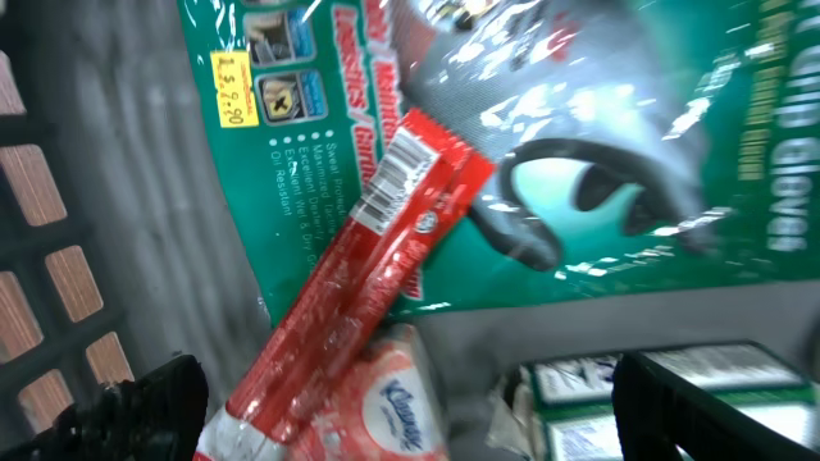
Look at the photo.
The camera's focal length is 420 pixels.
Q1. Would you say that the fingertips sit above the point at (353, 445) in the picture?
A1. Yes.

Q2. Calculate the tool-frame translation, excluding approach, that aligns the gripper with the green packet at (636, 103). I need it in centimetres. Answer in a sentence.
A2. To center the green packet at (636, 103) on the tool axis, the gripper moves 6.9 cm to the right and 5.2 cm up.

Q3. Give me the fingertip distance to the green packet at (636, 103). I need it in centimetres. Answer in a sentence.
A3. The green packet at (636, 103) is located 10.5 cm from the end effector's fingertips.

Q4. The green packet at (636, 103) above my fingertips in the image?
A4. Yes.

